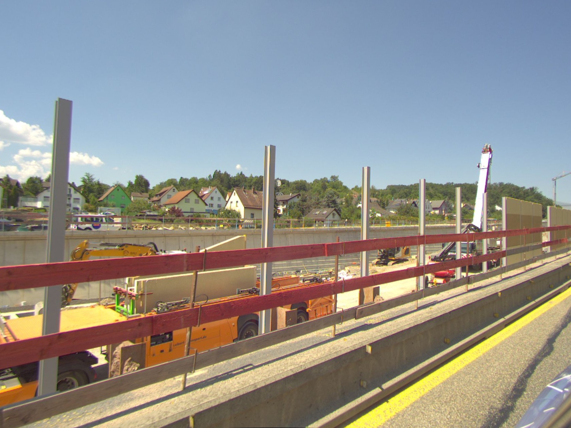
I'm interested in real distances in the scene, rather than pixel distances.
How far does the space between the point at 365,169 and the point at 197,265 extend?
284 inches

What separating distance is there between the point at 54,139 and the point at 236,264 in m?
9.47

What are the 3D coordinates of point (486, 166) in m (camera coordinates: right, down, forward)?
(23.91, -5.45, 43.06)

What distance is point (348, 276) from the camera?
33.6m

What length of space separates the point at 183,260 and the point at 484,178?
4065 centimetres

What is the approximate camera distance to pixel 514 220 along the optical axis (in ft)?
93.7

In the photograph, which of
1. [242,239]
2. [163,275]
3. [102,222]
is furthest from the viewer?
[102,222]

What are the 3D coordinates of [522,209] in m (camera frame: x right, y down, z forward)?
(19.96, -0.32, 30.57)

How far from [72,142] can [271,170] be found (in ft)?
15.9

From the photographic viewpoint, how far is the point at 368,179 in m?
13.2

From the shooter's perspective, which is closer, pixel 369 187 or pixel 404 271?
pixel 369 187

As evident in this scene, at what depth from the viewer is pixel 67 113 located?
19.8ft

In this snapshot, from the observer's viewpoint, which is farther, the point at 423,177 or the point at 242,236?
the point at 423,177

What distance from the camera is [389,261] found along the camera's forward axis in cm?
4931

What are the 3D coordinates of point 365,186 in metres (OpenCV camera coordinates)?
(2.99, -0.97, 13.33)

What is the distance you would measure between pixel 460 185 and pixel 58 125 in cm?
2013

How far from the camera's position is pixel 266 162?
9.74m

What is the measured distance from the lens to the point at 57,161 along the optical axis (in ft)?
19.5

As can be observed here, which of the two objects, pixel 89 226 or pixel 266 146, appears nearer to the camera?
pixel 266 146

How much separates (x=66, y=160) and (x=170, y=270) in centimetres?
709

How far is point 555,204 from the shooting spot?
141 feet

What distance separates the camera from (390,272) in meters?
35.2

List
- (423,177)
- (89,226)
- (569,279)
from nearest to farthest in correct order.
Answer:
(569,279)
(423,177)
(89,226)
